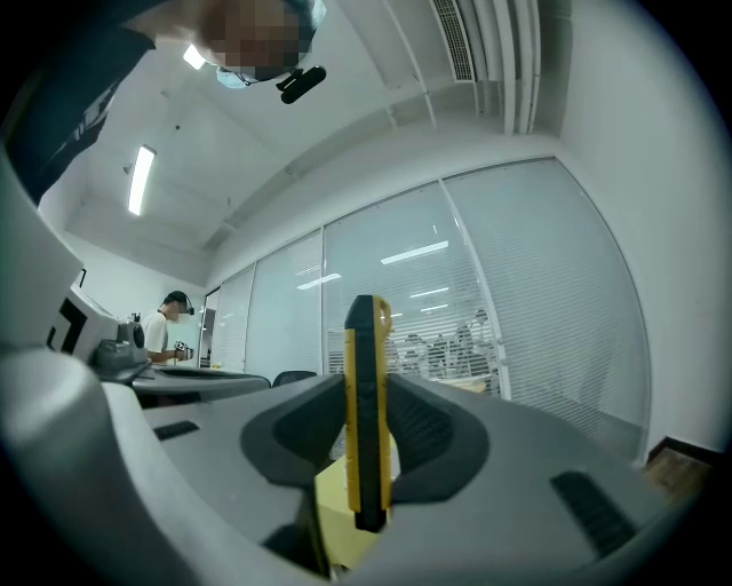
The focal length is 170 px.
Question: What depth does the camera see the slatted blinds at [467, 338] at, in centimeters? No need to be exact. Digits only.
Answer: 79

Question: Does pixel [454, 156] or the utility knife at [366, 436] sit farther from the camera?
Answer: pixel [454, 156]

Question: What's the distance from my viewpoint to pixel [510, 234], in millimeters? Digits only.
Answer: 800

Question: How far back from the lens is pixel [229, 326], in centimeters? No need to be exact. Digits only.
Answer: 184

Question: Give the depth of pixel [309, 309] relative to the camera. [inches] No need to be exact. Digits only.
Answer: 51

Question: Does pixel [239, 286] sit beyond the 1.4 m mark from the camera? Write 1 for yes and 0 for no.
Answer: 1

